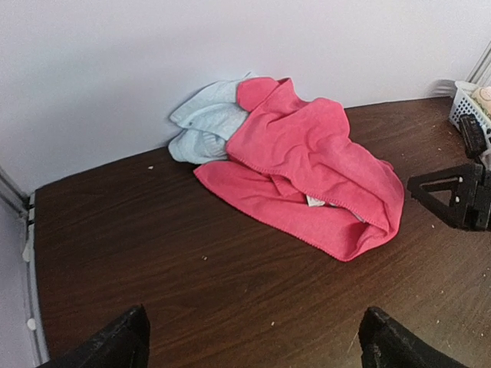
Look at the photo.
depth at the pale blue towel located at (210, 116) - 33 centimeters.
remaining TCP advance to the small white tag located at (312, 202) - 24 centimeters.
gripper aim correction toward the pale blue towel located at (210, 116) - 6 centimeters to the left, then 4 centimeters up.
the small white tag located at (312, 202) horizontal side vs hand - Right.
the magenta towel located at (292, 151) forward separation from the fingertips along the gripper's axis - 26 centimeters.
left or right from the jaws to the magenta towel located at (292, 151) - Right.
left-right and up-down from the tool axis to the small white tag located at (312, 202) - 8 centimeters to the right, then 6 centimeters down.
